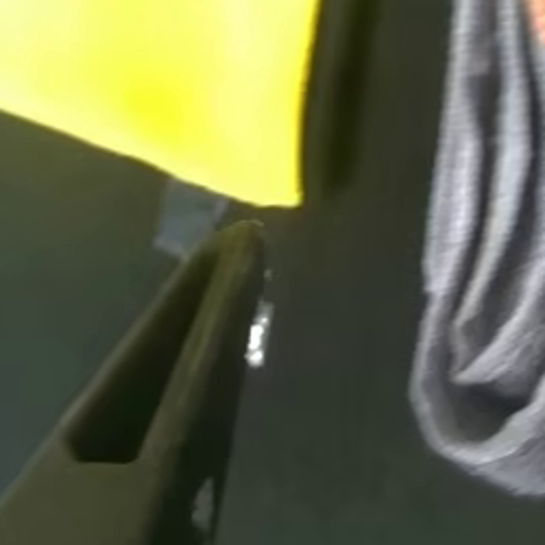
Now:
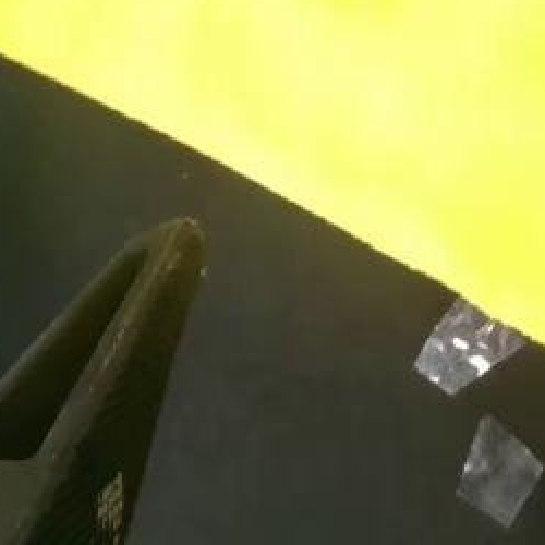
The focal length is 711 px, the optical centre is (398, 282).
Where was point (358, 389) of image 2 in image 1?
[121, 273]
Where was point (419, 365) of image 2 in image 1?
[159, 240]
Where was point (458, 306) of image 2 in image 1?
[173, 180]
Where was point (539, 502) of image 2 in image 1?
[276, 337]
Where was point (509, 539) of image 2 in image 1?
[261, 376]
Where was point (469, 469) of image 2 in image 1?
hidden
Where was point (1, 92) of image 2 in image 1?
out of view
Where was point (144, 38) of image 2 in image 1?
out of view
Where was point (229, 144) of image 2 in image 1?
out of view
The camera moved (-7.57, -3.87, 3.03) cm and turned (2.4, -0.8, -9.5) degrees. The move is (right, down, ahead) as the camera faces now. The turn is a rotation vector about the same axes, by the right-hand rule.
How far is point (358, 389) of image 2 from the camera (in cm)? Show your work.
Match in image 1: (121, 273)
Lens distortion: small
With the camera's turn undone = (121, 273) rotated by (-2.4, 0.8, 9.5) degrees = (135, 258)
Parallax in x = 135 - 358 = -223 px
Pixels from centre = 135 - 398 = -263 px
Depth = (focal length * move right - pixels from centre * move ahead) / parallax = (711 * (-7.57) - (-263) * 3.03) / (-223) = (-5382.27 - (-796.89)) / (-223) = -4585.38 / (-223) = 20.6 cm
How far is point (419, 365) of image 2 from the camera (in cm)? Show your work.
Match in image 1: (159, 240)
Lens distortion: small
With the camera's turn undone = (159, 240) rotated by (-2.4, 0.8, 9.5) degrees = (178, 232)
Parallax in x = 178 - 419 = -241 px
Pixels from centre = 178 - 398 = -220 px
Depth = (focal length * move right - pixels from centre * move ahead) / parallax = (711 * (-7.57) - (-220) * 3.03) / (-241) = (-5382.27 - (-666.6)) / (-241) = -4715.67 / (-241) = 19.6 cm
